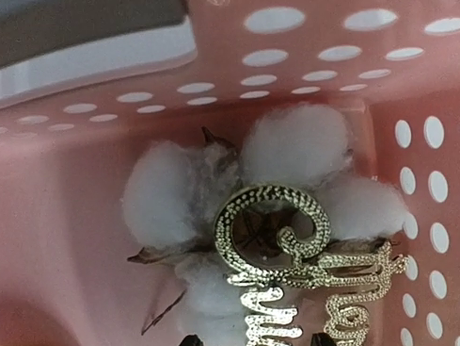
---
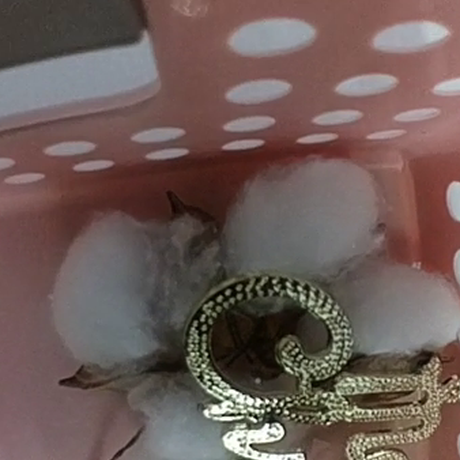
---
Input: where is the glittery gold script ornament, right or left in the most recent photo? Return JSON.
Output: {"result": "right"}
